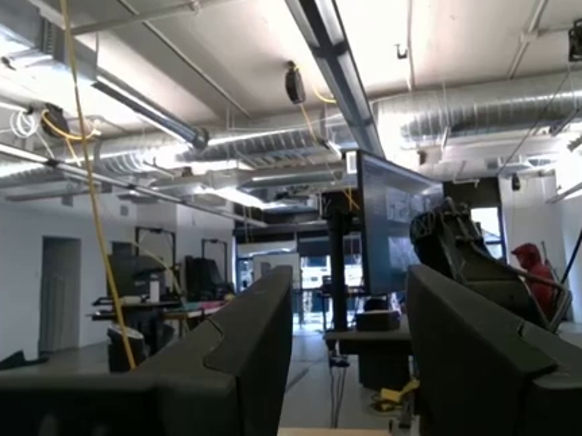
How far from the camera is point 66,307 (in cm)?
597.6

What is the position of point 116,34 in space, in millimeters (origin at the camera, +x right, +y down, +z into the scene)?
(-1210, -1280, 3093)

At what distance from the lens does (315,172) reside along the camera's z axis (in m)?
5.181

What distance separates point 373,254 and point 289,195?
4.382 metres

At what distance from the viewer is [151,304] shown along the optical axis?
12.989 feet

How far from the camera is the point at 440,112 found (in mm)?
3824

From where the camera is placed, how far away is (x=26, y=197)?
5.896 meters

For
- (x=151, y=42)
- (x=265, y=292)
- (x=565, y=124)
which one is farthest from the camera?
(x=565, y=124)

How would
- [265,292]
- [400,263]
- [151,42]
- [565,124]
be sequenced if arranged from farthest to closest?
[565,124] → [151,42] → [400,263] → [265,292]

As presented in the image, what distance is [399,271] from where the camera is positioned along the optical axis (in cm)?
125.3

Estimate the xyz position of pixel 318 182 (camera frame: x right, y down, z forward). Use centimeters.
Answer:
(33.9, -43.2, 539.0)

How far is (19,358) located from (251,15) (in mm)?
5048

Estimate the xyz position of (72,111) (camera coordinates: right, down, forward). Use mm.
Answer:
(-1956, -957, 4011)

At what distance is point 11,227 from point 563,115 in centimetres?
645.8

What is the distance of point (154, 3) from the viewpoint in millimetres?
2814

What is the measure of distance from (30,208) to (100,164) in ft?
6.732

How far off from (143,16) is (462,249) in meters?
2.962

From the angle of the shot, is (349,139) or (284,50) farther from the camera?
(349,139)

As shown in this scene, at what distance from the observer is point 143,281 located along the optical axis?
410.3 cm

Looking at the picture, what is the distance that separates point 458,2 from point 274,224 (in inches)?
130.56

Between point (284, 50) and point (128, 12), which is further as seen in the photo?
point (284, 50)

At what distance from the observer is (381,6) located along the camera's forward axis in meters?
2.903
